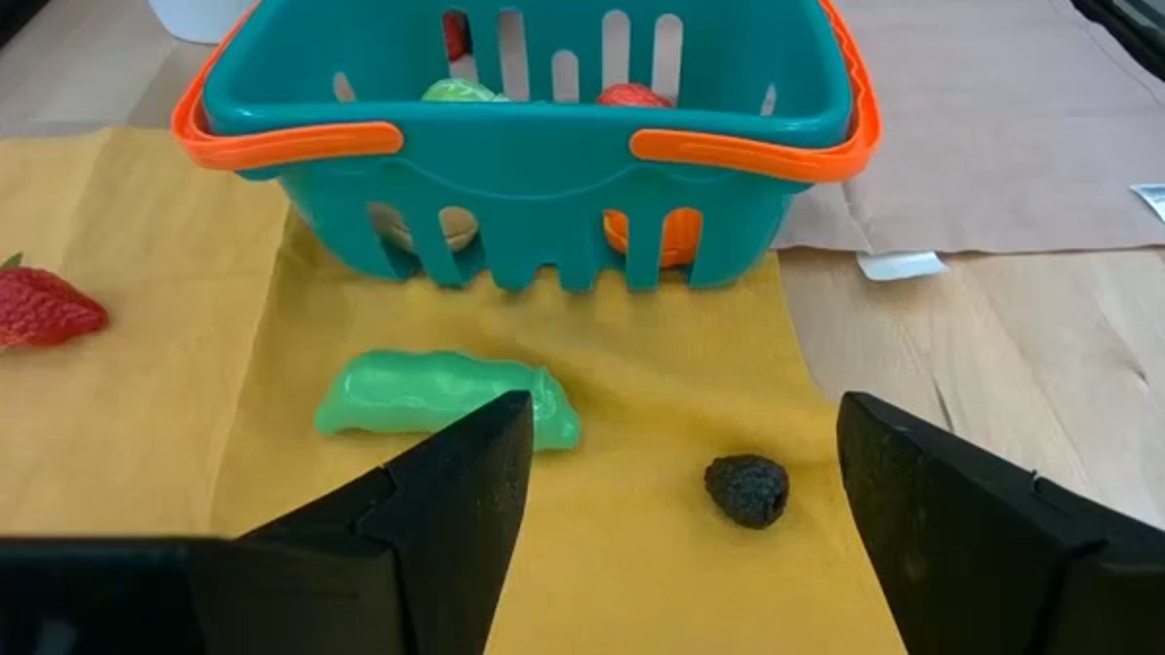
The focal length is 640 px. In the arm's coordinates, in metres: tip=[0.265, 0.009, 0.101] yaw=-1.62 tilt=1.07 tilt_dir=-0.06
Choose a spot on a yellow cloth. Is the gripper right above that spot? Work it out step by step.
Yellow cloth: at (640, 577)
Going straight down, the gripper lands at: (661, 610)
Offset right in the picture ≈ -0.005 m
Offset up in the picture ≈ 0.010 m
Picture right, in the arm's axes = (cos(yaw), sin(yaw)) = (cos(-1.62), sin(-1.62)) = (-0.049, -0.999)
Picture up, in the arm's axes = (-sin(yaw), cos(yaw)) = (0.999, -0.049)
Move = offset right × picture right + offset up × picture up = -0.005 × (-0.049, -0.999) + 0.010 × (0.999, -0.049) = (0.010, 0.005) m
Goal = tip + move = (0.265, 0.009) + (0.010, 0.005) = (0.275, 0.014) m
Distance to move = √(0.010² + 0.005²) = 0.011 m
Lined up (within 0.02 m)? 0.011 < 0.02, so yes
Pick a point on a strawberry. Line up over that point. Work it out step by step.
Strawberry: at (49, 313)
Going straight down, the gripper lands at: (661, 610)
Offset right in the picture ≈ -0.233 m
Offset up in the picture ≈ 0.101 m
Picture right, in the arm's axes = (cos(yaw), sin(yaw)) = (cos(-1.62), sin(-1.62)) = (-0.049, -0.999)
Picture up, in the arm's axes = (-sin(yaw), cos(yaw)) = (0.999, -0.049)
Move = offset right × picture right + offset up × picture up = -0.233 × (-0.049, -0.999) + 0.101 × (0.999, -0.049) = (0.112, 0.228) m
Goal = tip + move = (0.265, 0.009) + (0.112, 0.228) = (0.377, 0.237) m
Distance to move = √(0.112² + 0.228²) = 0.254 m
Lined up already (within 0.02 m)? 0.254 ≥ 0.02, so no
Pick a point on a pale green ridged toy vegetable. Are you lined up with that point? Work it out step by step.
Pale green ridged toy vegetable: at (401, 392)
Going straight down, the gripper lands at: (661, 610)
Offset right in the picture ≈ -0.086 m
Offset up in the picture ≈ 0.062 m
Picture right, in the arm's axes = (cos(yaw), sin(yaw)) = (cos(-1.62), sin(-1.62)) = (-0.049, -0.999)
Picture up, in the arm's axes = (-sin(yaw), cos(yaw)) = (0.999, -0.049)
Move = offset right × picture right + offset up × picture up = -0.086 × (-0.049, -0.999) + 0.062 × (0.999, -0.049) = (0.066, 0.083) m
Goal = tip + move = (0.265, 0.009) + (0.066, 0.083) = (0.331, 0.092) m
Distance to move = √(0.066² + 0.083²) = 0.106 m
Lined up (within 0.02 m)? 0.106 ≥ 0.02, so no
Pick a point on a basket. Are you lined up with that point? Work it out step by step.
Basket: at (544, 165)
Going straight down, the gripper lands at: (661, 610)
Offset right in the picture ≈ -0.035 m
Offset up in the picture ≈ 0.099 m
Picture right, in the arm's axes = (cos(yaw), sin(yaw)) = (cos(-1.62), sin(-1.62)) = (-0.049, -0.999)
Picture up, in the arm's axes = (-sin(yaw), cos(yaw)) = (0.999, -0.049)
Move = offset right × picture right + offset up × picture up = -0.035 × (-0.049, -0.999) + 0.099 × (0.999, -0.049) = (0.101, 0.030) m
Goal = tip + move = (0.265, 0.009) + (0.101, 0.030) = (0.366, 0.039) m
Distance to move = √(0.101² + 0.030²) = 0.105 m
Lined up (within 0.02 m)? 0.105 ≥ 0.02, so no
